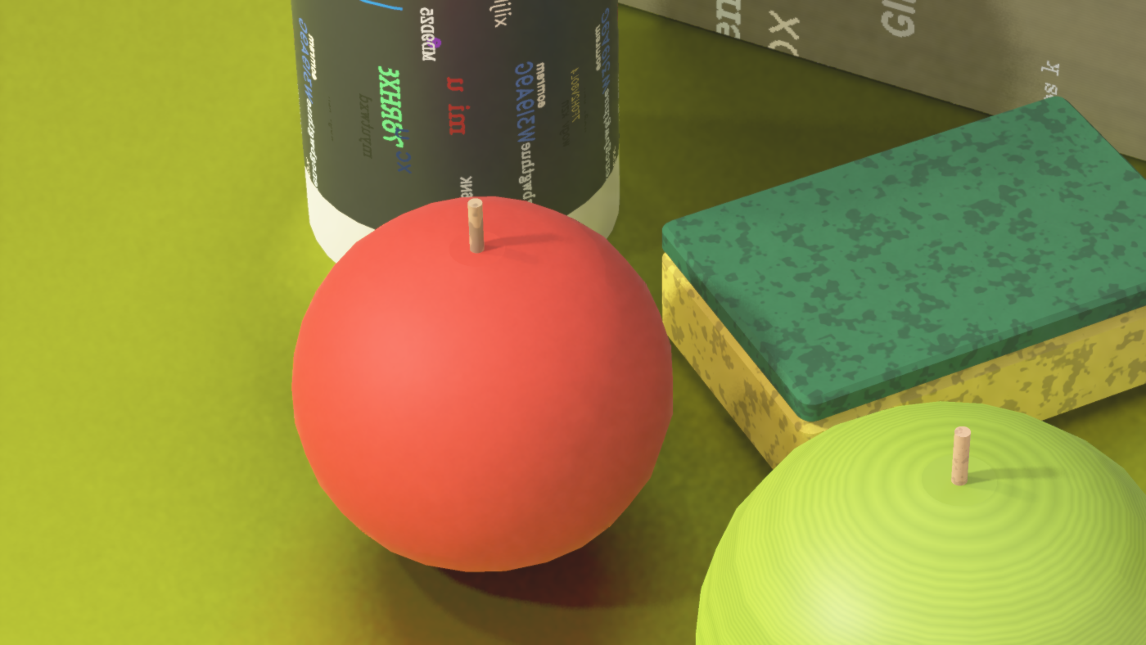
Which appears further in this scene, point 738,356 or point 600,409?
point 738,356

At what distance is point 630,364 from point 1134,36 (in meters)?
0.156

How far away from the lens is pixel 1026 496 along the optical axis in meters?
0.575

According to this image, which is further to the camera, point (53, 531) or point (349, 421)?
point (53, 531)

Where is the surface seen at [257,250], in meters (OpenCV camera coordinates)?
(-0.063, -0.014, 0.740)

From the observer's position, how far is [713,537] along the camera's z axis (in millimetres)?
676

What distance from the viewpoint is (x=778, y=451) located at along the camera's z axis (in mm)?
681

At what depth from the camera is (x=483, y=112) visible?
697 millimetres

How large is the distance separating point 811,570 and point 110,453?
175 mm

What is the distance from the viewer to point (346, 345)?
63.8 cm

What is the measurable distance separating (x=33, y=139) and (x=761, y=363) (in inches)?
7.08

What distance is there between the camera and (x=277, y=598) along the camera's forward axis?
2.184 feet

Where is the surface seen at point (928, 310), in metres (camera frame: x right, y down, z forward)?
(0.065, -0.002, 0.681)

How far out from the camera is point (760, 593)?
22.73 inches

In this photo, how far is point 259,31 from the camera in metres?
0.797

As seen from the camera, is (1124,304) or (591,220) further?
(591,220)
